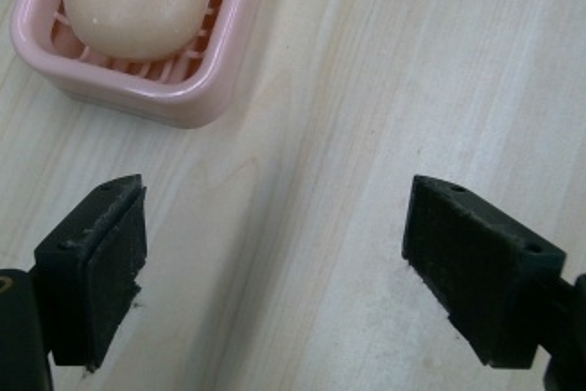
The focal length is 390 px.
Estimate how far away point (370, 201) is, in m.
0.167
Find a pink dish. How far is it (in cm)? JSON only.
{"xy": [174, 90], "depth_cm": 14.1}
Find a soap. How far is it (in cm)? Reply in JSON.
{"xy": [135, 0], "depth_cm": 13.4}
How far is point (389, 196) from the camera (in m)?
0.167
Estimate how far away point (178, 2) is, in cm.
13.7
